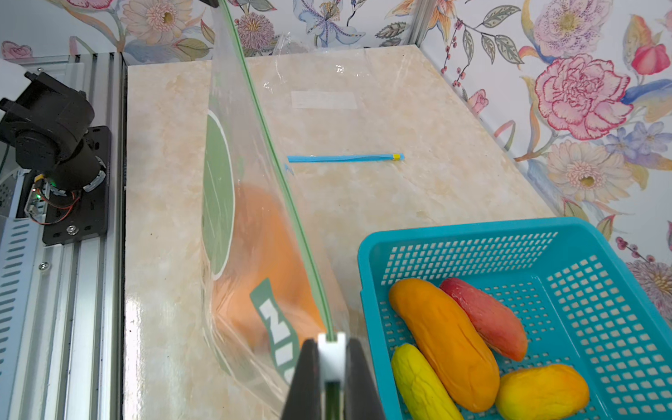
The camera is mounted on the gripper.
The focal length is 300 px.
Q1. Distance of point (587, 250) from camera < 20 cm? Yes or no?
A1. No

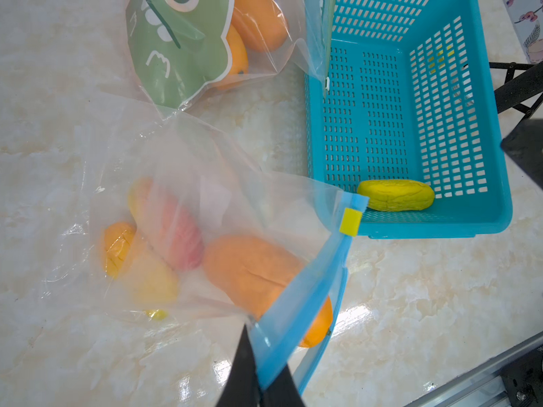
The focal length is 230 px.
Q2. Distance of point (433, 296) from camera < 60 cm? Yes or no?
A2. Yes

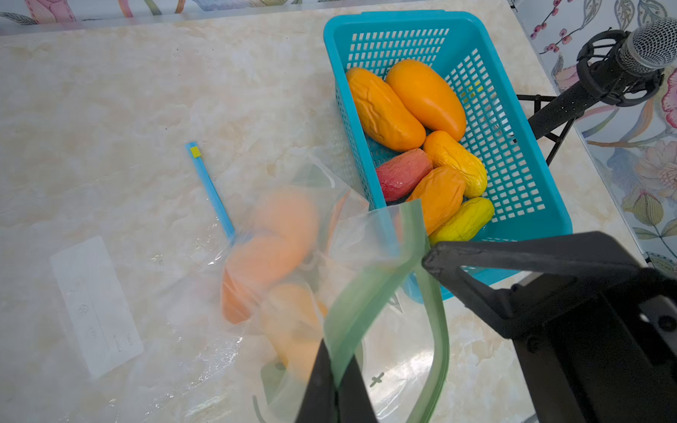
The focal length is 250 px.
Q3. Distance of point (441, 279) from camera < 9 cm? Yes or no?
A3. No

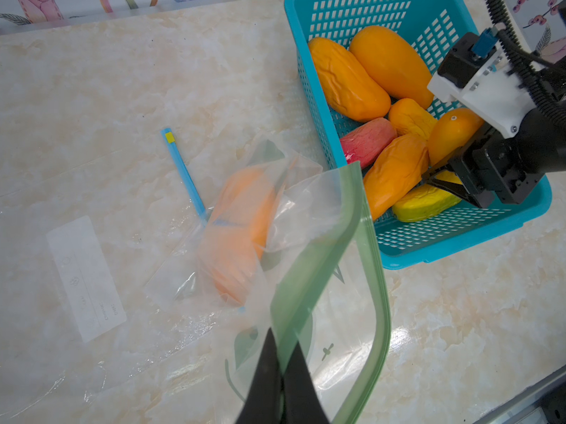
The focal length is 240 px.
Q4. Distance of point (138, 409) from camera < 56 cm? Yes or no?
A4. Yes

